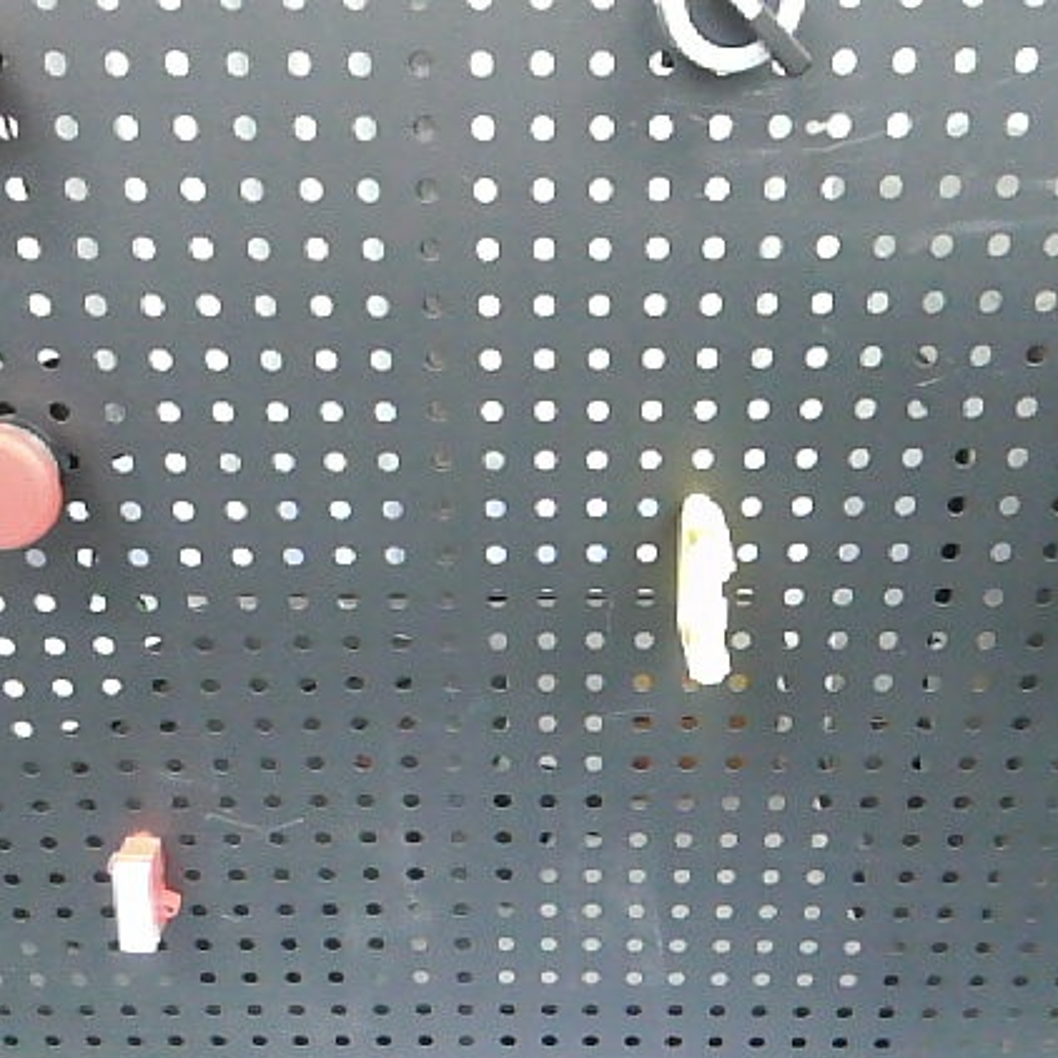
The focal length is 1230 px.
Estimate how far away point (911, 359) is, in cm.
36.0
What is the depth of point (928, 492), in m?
0.38
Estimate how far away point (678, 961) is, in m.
0.46
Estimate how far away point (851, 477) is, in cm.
37.3
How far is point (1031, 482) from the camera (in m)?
0.38
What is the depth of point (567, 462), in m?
0.37
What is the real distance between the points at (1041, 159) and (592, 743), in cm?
22.2
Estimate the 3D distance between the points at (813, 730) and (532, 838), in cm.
10.5
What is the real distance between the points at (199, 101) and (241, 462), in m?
0.10
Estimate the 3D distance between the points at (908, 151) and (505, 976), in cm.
31.3
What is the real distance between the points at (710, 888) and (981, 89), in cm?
27.1
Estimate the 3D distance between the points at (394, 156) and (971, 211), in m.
0.16
